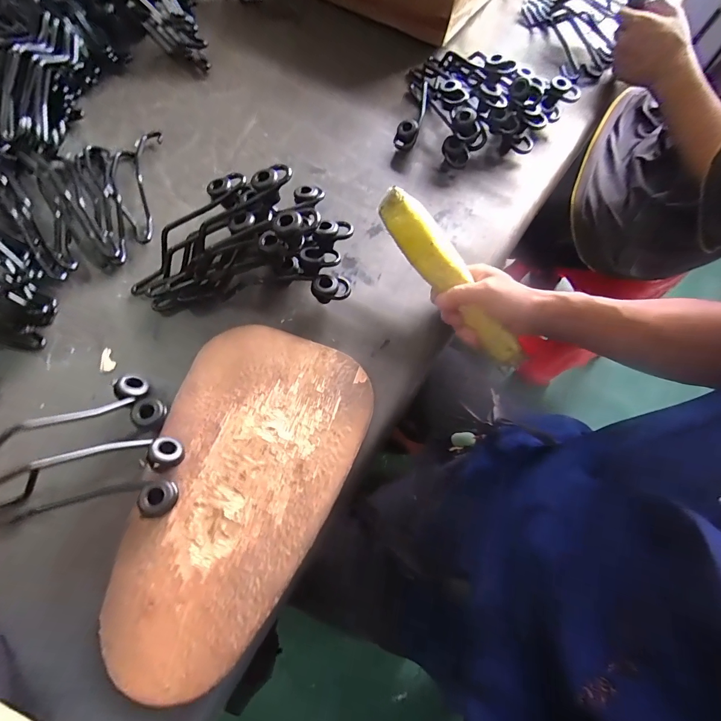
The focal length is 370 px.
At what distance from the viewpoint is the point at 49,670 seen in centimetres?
33.7

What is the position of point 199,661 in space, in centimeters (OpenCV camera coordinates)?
(-14.0, 26.2, 32.4)

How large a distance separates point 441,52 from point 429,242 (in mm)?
515

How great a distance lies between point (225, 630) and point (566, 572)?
293 mm

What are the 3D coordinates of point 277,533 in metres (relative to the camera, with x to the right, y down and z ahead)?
(-0.082, 0.171, 0.367)

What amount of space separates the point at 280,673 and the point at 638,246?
127.5 centimetres

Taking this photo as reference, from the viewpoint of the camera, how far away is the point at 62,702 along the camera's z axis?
0.325 m

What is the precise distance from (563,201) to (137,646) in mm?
967

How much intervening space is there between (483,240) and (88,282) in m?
0.533

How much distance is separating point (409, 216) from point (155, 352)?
1.132 feet

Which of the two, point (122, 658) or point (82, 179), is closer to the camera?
point (122, 658)

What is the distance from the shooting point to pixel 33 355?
17.26 inches

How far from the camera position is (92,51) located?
602 mm

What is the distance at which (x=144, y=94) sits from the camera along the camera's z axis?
24.04 inches

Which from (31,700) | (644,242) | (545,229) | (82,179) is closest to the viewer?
(31,700)

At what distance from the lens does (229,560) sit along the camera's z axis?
0.357m

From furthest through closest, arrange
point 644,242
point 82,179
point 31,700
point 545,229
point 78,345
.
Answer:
1. point 545,229
2. point 644,242
3. point 82,179
4. point 78,345
5. point 31,700

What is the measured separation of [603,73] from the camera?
677mm

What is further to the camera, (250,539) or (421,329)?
(421,329)

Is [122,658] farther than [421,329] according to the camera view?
No

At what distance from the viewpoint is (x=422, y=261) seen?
43.4 centimetres

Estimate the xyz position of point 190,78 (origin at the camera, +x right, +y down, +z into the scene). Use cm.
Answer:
(-28.5, -47.4, 62.3)

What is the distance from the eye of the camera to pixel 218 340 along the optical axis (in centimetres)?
44.4
